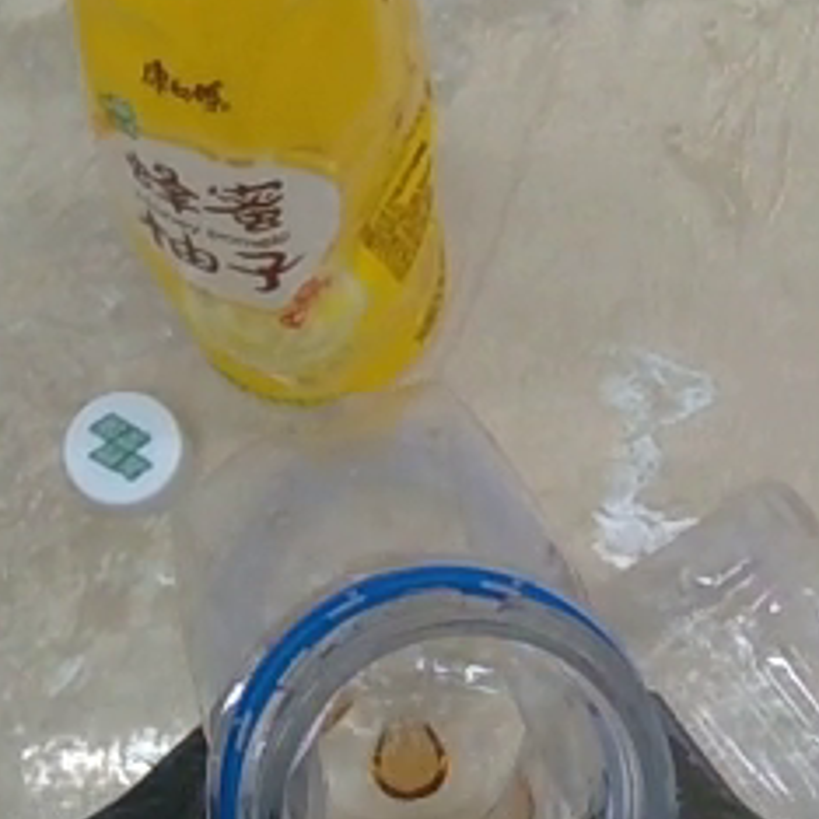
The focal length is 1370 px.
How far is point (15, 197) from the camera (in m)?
0.357
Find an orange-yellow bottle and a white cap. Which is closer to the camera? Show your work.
Orange-yellow bottle: at (243, 57), depth ≈ 19.6 cm
White cap: at (120, 449), depth ≈ 33.1 cm
Depths: 19.6 < 33.1
Answer: orange-yellow bottle
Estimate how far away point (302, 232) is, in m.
0.243
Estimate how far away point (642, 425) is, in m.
0.350
